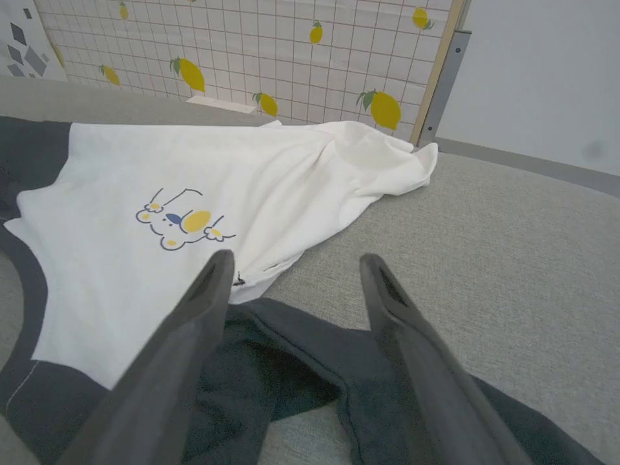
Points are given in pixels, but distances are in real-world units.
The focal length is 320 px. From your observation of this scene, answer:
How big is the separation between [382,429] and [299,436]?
0.044m

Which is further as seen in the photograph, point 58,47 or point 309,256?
point 58,47

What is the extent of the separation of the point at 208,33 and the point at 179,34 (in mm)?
101

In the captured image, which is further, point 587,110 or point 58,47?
point 58,47

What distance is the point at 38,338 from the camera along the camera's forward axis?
183 millimetres

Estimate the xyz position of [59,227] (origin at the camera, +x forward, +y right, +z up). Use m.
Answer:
(0.241, -0.204, 0.004)

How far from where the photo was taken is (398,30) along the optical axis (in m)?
0.753

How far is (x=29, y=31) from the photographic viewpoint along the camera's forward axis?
1049 millimetres

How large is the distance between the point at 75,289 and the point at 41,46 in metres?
1.426

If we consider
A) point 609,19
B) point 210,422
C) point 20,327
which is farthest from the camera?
point 609,19

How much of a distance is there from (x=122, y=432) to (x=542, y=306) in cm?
27.2

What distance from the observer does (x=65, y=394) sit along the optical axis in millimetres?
165

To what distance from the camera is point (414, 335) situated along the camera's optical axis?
0.253 ft

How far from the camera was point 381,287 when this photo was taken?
0.304 ft

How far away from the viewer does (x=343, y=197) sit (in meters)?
0.284

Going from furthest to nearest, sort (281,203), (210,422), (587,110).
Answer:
1. (587,110)
2. (281,203)
3. (210,422)

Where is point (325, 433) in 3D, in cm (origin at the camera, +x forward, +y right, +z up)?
(17.1, 0.8, -10.7)

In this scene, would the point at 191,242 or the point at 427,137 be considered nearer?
the point at 191,242

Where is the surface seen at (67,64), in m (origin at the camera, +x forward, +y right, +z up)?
(1.105, -0.918, 0.638)

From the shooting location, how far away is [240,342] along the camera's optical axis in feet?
0.602

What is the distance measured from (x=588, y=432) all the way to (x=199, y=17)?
109.2 cm

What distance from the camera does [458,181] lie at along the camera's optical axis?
357 millimetres

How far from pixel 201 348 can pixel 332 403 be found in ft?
0.415
